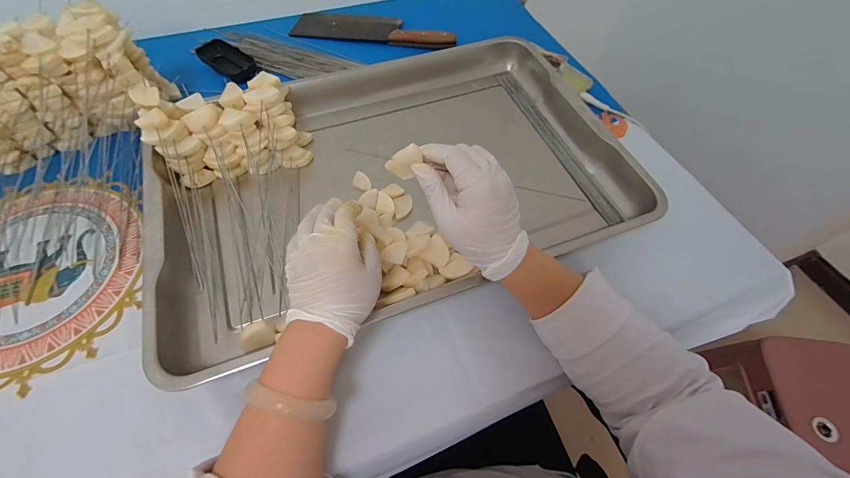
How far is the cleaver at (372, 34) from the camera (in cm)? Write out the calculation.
Opposite edges: (296, 23), (457, 37)
True span ≈ 30.8 cm
Span in the image = √((457 − 296)² + (37 − 23)²) = 162 px
Focal length ≈ 360 px
Distance from the camera = focal length × true span ÷ span in the image = 360 × 30.8 ÷ 162 = 68.4 cm
